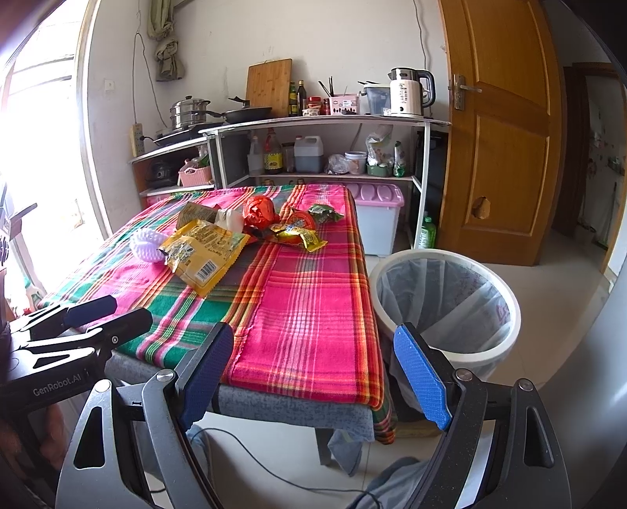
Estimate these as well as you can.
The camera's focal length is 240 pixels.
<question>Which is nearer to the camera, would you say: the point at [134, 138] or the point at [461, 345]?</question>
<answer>point at [461, 345]</answer>
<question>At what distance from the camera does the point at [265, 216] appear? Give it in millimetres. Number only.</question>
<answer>345</answer>
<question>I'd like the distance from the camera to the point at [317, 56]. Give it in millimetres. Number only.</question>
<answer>1071</answer>
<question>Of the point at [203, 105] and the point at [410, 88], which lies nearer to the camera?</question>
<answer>point at [410, 88]</answer>
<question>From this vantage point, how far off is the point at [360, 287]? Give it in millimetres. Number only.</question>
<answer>264</answer>
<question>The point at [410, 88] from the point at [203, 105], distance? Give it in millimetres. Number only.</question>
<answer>1163</answer>
